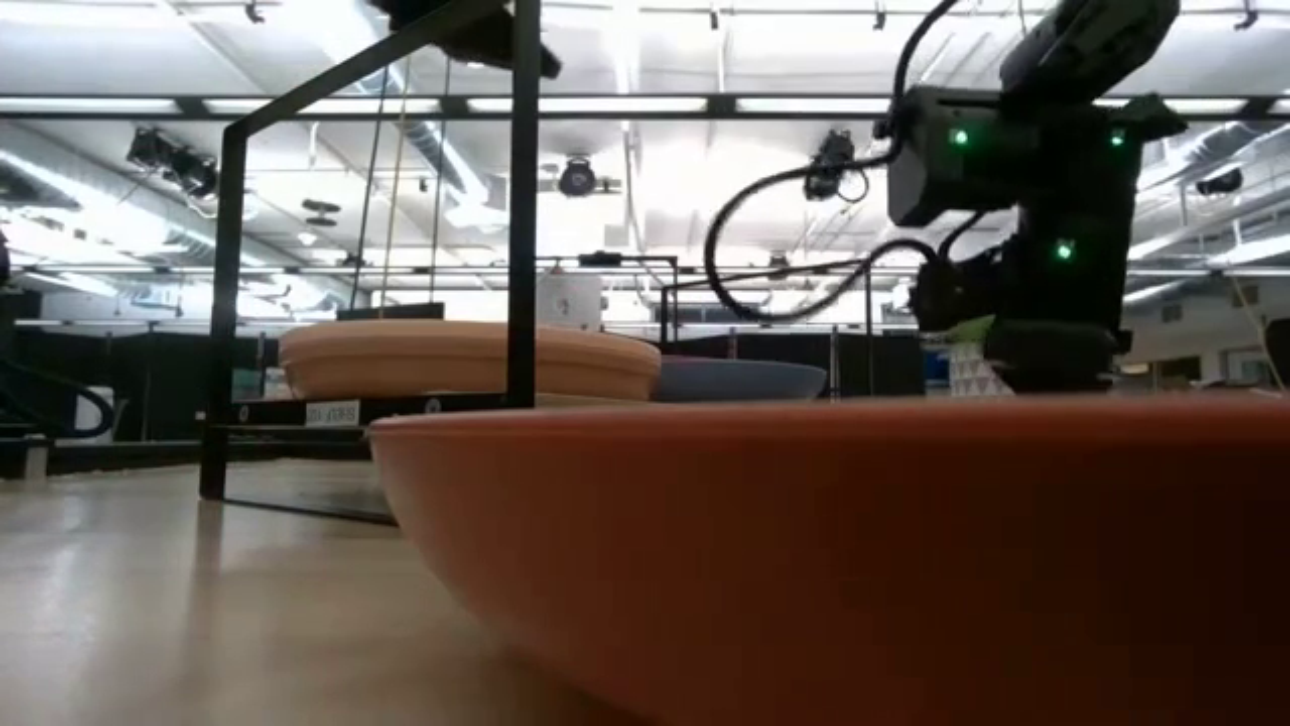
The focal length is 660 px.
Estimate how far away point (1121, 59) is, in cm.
35.7
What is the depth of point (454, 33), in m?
0.375
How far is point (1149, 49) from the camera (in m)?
0.353
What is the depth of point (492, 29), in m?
0.379
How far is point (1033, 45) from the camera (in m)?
0.379
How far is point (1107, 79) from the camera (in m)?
0.360
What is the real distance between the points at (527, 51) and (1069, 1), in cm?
30.1
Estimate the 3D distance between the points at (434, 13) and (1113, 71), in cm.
37.4
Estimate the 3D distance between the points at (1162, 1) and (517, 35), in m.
0.356
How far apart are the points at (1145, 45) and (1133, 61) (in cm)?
1.2
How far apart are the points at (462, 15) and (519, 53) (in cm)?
3.7
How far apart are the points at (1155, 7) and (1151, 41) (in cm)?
2.0
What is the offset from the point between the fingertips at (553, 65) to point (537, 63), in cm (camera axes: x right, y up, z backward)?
-0.8, -0.4, 1.1
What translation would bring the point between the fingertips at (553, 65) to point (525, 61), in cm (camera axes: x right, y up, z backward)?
-1.5, -0.4, 1.3
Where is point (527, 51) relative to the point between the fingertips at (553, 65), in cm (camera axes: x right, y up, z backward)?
-1.3, 0.1, 1.5
